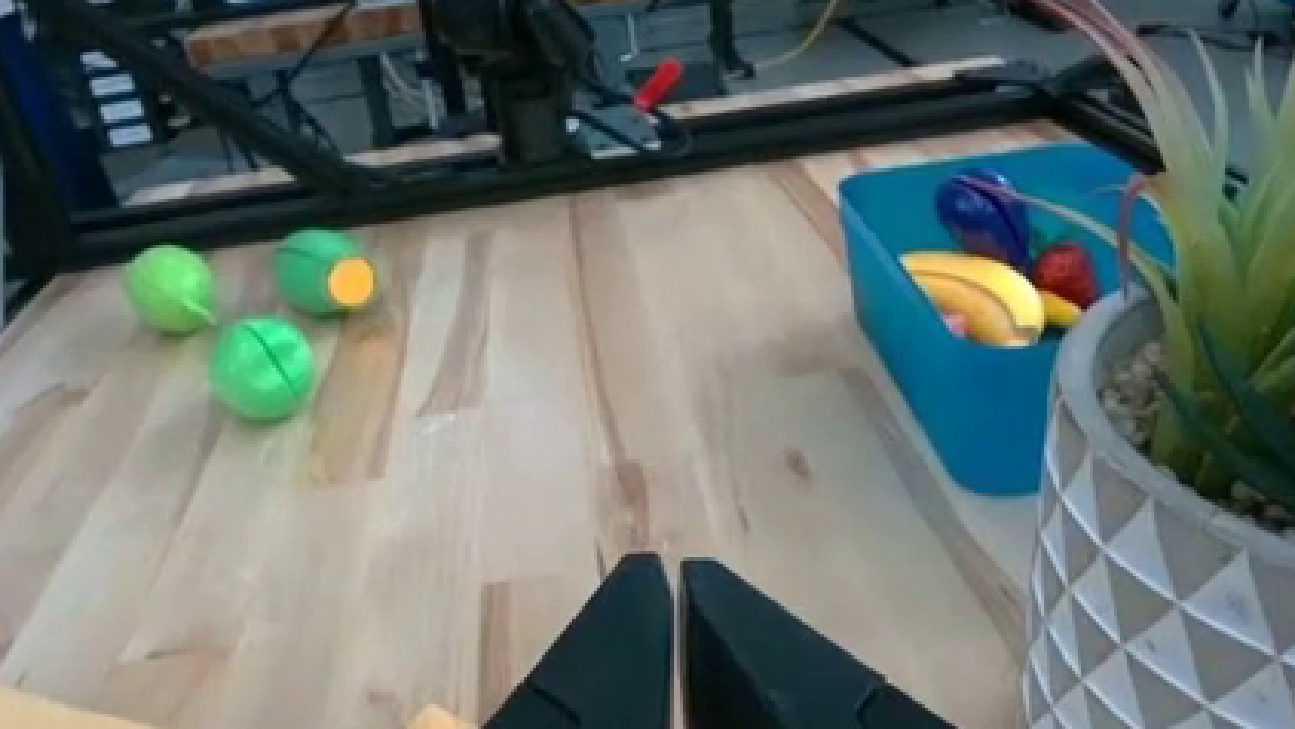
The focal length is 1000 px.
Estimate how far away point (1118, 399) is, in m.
0.21
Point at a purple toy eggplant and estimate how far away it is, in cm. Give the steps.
Position in the image: (984, 219)
Endpoints: (935, 196), (1028, 227)
Span in the image = √((1028 - 935)² + (227 - 196)²) = 98 px
Actual span ≈ 4.4 cm
Distance from the camera = focal length × actual span / span in the image = 1000 × 4.4 / 98 = 44.9 cm
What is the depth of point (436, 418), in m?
0.47
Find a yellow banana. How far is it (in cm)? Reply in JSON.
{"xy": [978, 289], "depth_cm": 44.2}
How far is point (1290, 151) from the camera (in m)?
0.17
